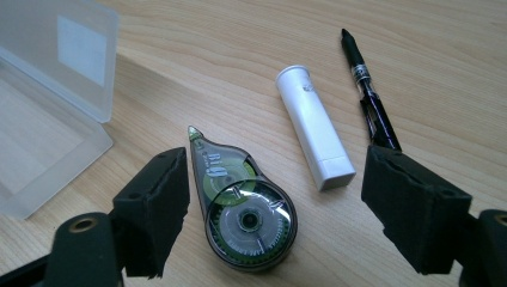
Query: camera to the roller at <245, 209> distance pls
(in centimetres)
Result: 14.0cm
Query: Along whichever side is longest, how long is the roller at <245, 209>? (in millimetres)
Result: 71mm
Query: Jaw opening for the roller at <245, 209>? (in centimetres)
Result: 4.5cm
